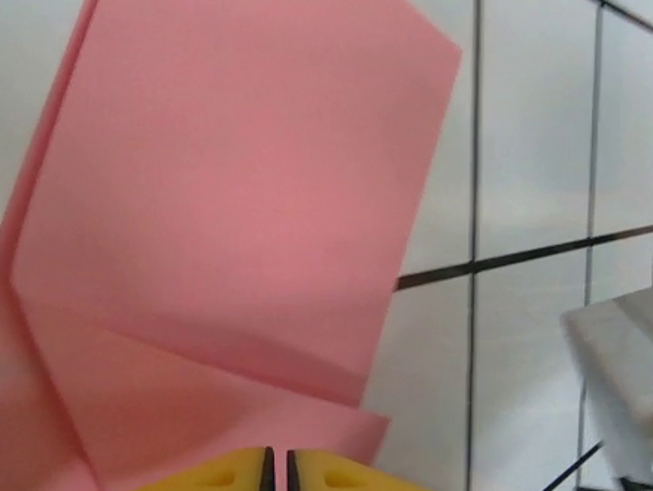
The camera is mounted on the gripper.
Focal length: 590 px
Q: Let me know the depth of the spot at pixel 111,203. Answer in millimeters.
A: 98
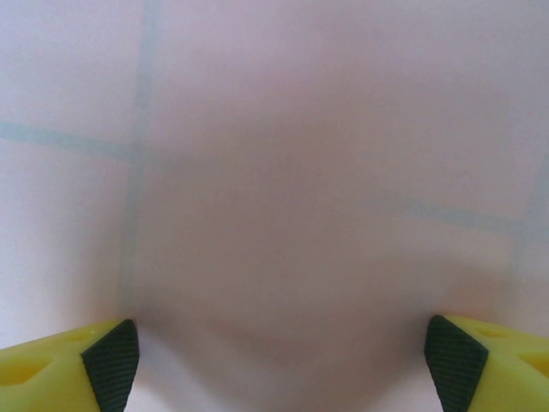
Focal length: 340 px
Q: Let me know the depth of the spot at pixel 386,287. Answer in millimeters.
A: 89
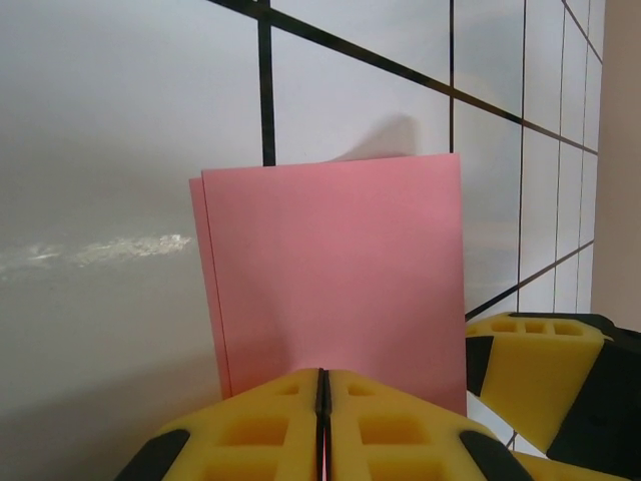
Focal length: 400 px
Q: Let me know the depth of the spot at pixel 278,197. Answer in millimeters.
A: 96
